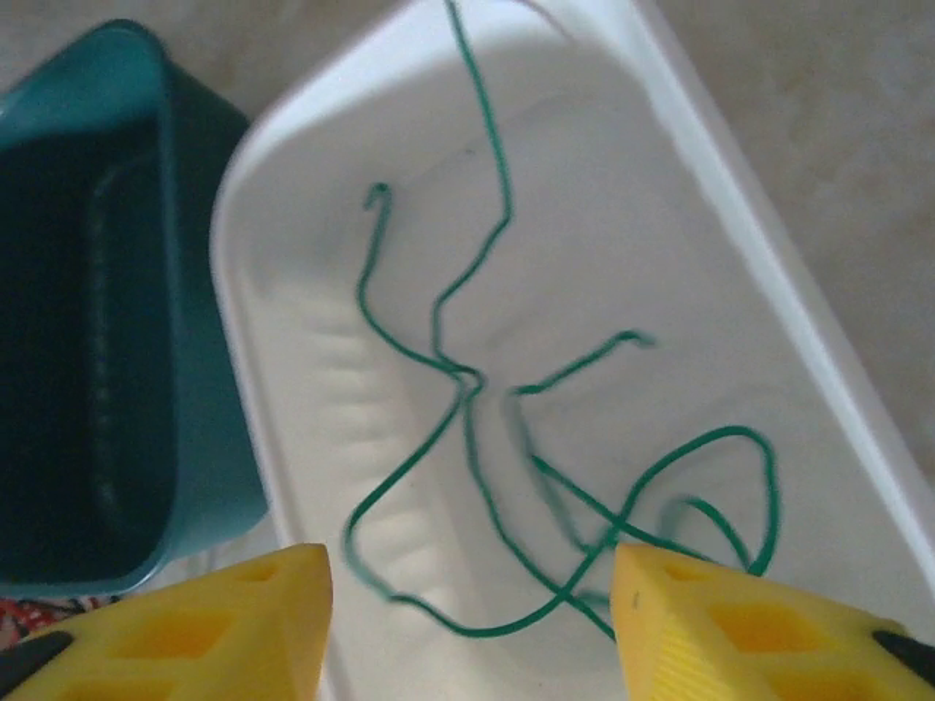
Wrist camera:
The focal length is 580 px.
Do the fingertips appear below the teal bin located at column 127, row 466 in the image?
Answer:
Yes
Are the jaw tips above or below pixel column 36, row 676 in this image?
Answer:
Above
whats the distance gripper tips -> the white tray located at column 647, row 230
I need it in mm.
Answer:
Roughly 147 mm
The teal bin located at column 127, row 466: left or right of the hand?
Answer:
Left
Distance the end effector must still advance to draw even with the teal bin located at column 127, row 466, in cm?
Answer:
Roughly 18.8 cm
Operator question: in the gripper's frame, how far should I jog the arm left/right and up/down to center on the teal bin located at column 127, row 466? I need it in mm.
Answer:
Left 187 mm, then down 118 mm
